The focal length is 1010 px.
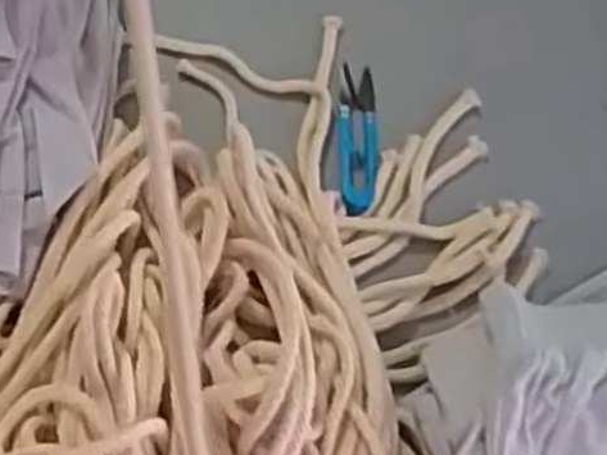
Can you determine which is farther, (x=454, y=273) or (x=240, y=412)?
(x=454, y=273)

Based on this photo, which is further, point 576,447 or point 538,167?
point 538,167

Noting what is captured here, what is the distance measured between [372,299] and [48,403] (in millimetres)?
182

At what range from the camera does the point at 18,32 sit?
1.652 feet

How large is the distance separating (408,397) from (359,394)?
0.037 metres

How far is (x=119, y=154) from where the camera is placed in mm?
519

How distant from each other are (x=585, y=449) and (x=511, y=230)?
0.465 feet

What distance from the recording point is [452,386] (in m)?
0.505

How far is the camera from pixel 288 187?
21.89 inches

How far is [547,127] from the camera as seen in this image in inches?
24.99

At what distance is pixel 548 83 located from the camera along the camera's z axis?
64.9 centimetres

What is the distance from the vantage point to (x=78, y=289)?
1.603ft

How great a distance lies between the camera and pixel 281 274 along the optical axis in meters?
0.509

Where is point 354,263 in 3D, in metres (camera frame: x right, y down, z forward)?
(0.027, 0.019, 0.570)

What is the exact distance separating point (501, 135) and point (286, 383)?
236 mm

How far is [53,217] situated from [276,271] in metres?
0.114

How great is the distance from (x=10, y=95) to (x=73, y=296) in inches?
4.19

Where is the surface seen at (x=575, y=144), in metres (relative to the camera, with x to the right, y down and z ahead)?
(0.162, -0.051, 0.635)

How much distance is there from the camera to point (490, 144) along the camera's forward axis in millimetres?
620

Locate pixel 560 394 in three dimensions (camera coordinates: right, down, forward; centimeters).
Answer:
(11.7, 7.6, 49.7)

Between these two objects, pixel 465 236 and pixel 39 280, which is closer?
pixel 39 280
